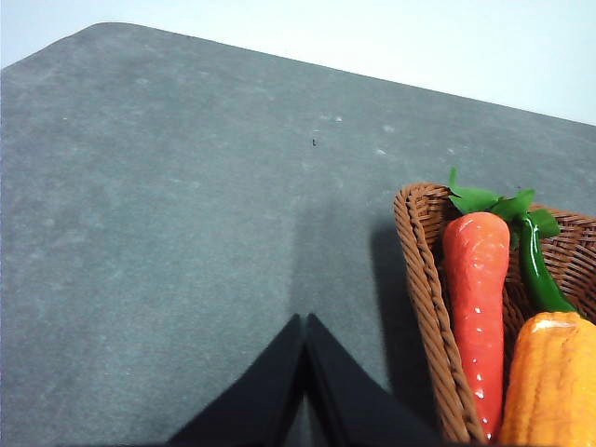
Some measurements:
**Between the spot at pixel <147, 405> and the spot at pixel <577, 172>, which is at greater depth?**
spot at pixel <577, 172>

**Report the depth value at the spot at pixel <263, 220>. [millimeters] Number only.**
346

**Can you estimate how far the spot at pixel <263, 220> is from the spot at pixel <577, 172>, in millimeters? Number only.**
454

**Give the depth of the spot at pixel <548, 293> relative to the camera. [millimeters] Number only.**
280

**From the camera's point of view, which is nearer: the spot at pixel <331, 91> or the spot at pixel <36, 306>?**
spot at pixel <36, 306>

